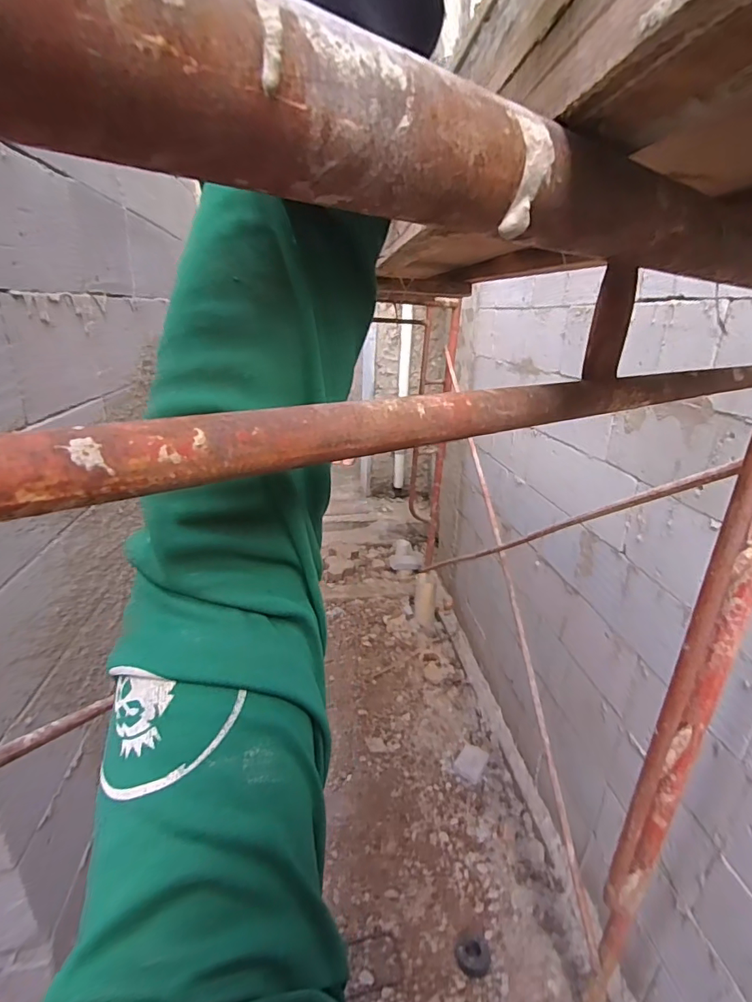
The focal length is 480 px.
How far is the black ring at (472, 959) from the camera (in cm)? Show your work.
Edges: (472, 935), (472, 978)
Actual size: about 11.5 cm
Apparent size = 978 - 935 = 43 px
Depth = focal length * actual size / apparent size = 480 * 11.5 / 43 = 128.4 cm
